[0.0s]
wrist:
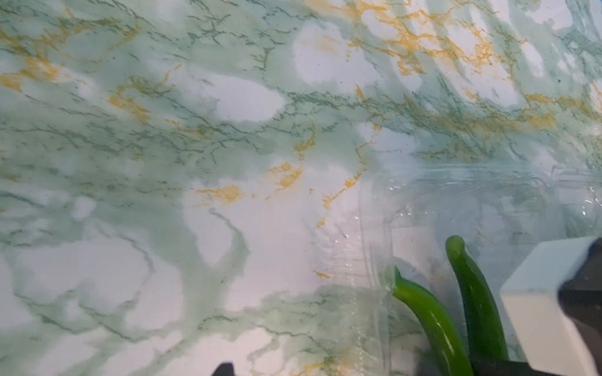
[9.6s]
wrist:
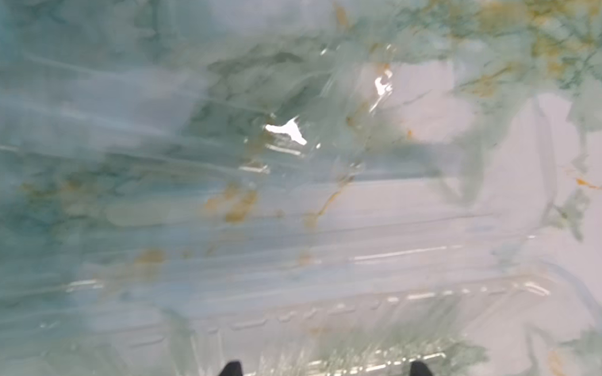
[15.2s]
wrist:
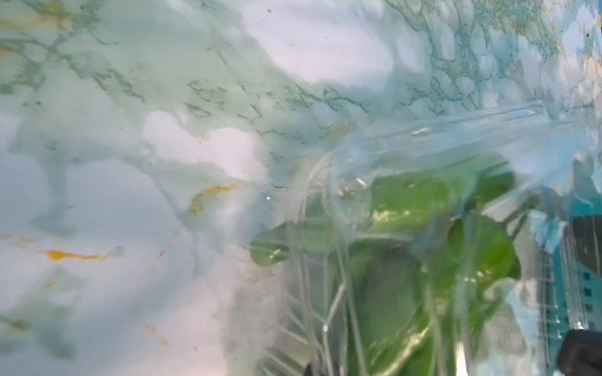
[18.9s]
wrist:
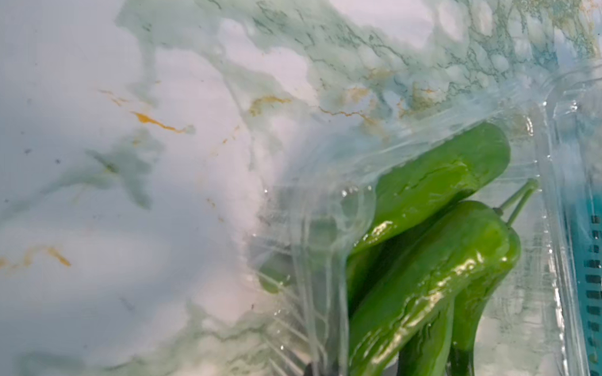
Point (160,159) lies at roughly 11.6 cm from the camera.
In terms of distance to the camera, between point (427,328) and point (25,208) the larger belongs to point (427,328).
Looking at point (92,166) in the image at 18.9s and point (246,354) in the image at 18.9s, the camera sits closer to point (92,166) in the image at 18.9s.
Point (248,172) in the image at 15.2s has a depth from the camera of 13.6 cm.
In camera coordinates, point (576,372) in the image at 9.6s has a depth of 16.3 cm.
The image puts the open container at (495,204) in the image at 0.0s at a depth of 27.4 cm.
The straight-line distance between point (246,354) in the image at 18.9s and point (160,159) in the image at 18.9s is 6.7 cm.
